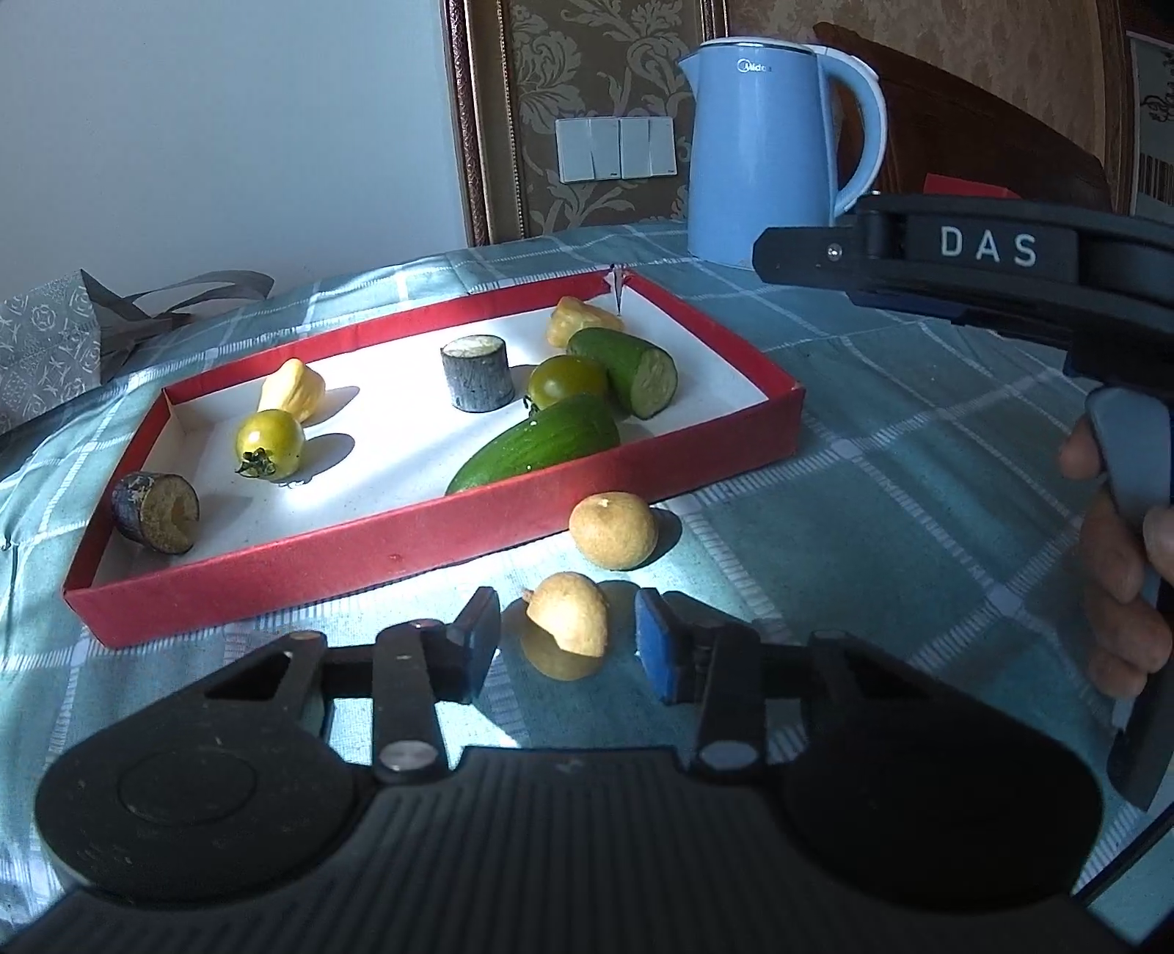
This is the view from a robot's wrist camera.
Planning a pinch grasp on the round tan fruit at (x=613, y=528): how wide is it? Approximately 2.9 cm
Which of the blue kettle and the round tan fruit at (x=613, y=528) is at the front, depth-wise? The round tan fruit
